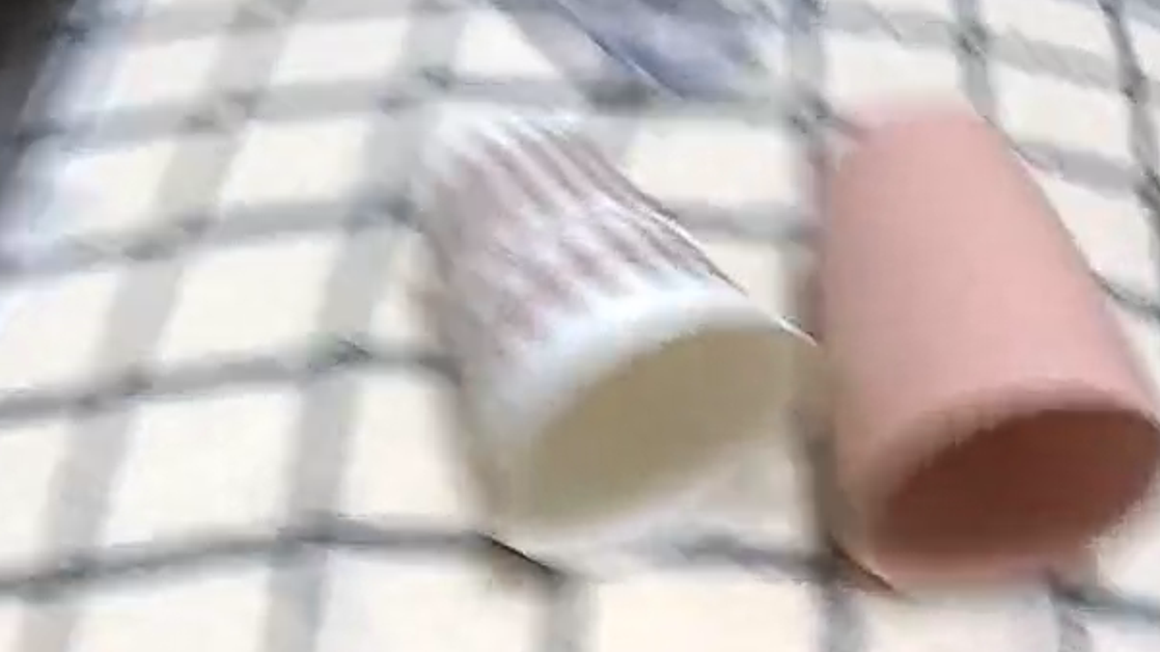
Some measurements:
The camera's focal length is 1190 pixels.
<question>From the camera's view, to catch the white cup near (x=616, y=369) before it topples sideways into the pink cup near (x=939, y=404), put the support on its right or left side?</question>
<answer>right</answer>
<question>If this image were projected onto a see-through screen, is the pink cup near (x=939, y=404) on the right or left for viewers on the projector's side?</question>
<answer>right</answer>
